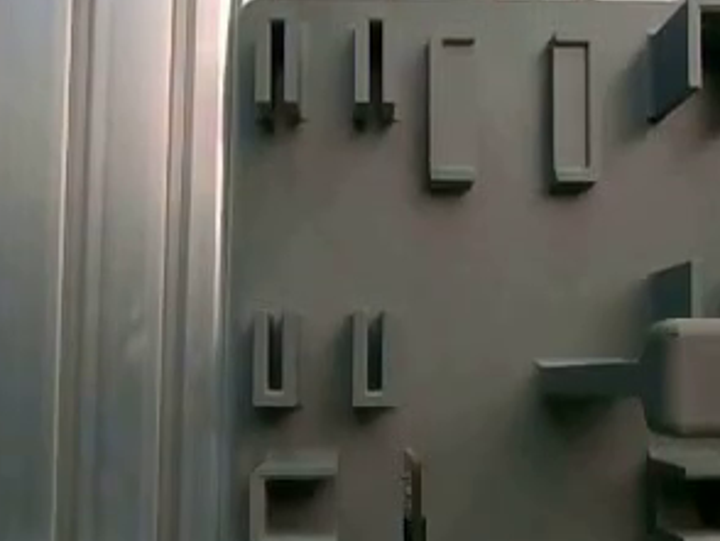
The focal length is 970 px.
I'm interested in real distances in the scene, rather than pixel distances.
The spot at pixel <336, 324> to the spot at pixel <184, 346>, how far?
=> About 59 mm.
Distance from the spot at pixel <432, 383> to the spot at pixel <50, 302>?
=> About 150 mm.
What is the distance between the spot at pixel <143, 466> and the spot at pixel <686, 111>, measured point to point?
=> About 249 mm.
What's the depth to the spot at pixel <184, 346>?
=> About 371 mm.
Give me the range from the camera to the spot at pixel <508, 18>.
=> About 383 mm.
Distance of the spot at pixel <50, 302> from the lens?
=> About 372 mm.
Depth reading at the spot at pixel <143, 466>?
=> About 365 mm.
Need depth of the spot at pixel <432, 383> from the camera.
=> About 368 mm.
